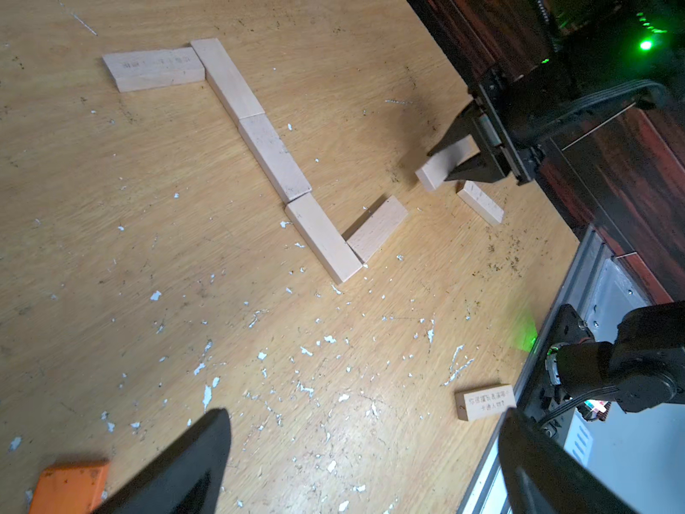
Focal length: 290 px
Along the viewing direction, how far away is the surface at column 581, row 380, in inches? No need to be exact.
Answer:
Its depth is about 12 in.
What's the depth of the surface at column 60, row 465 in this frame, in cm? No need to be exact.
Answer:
It's 18 cm away.
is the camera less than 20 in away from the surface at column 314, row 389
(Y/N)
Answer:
Y
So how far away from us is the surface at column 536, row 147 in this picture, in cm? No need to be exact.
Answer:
The depth is 26 cm.
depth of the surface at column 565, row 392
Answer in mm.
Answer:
Its depth is about 338 mm.
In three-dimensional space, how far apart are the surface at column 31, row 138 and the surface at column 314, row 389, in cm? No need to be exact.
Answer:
28 cm or so.
